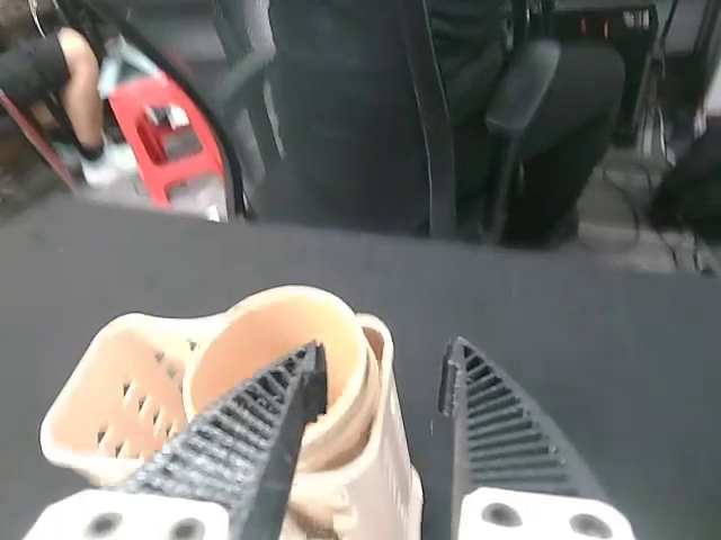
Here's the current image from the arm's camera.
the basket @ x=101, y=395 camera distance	9.5 in.
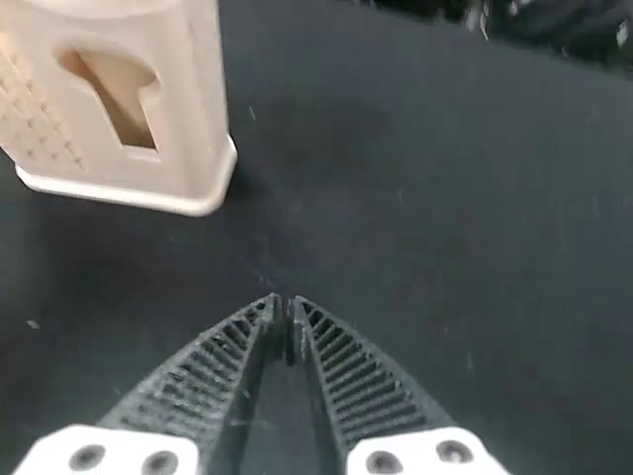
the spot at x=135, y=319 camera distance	10.3 in.
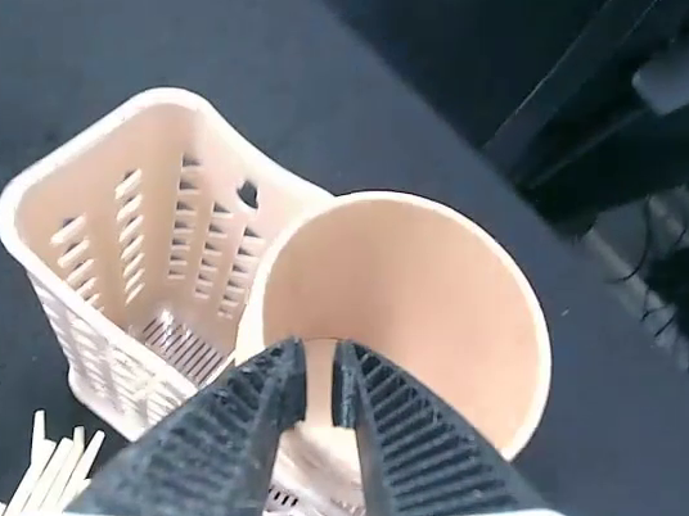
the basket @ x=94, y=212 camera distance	7.9 in.
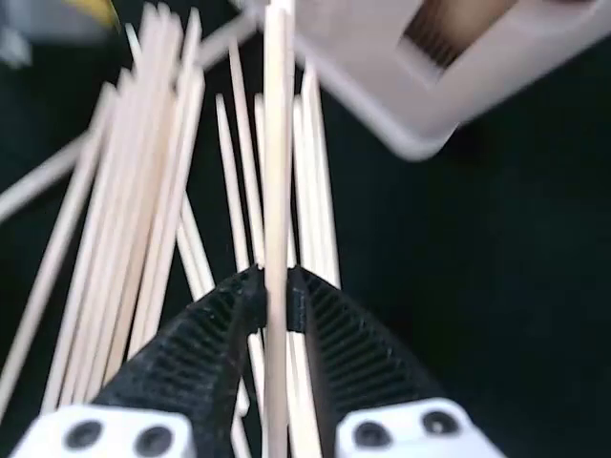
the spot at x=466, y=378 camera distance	8.6 in.
